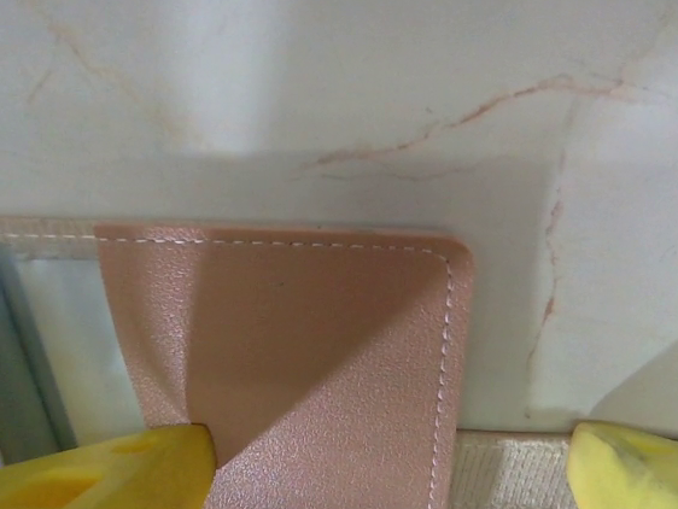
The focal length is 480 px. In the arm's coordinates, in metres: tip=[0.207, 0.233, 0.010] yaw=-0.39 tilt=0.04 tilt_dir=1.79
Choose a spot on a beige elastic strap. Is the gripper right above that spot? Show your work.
Beige elastic strap: at (518, 475)
Where the gripper would land: (389, 445)
Offset right in the picture ≈ 0.026 m
Offset up in the picture ≈ -0.007 m
Picture right, in the arm's axes = (cos(yaw), sin(yaw)) = (cos(-0.39), sin(-0.39)) = (0.925, -0.380)
Picture up, in the arm's axes = (-sin(yaw), cos(yaw)) = (0.380, 0.925)
Move = offset right * picture right + offset up * picture up = 0.026 * (0.925, -0.380) + (-0.007) * (0.380, 0.925) = (0.021, -0.016) m
New position = tip + move = (0.207, 0.233) + (0.021, -0.016) = (0.228, 0.217) m
Length of the move = sqrt(0.021^2 + (-0.016)^2) = 0.026 m
Lined up (within 0.02 m)? 0.026 >= 0.02, so no
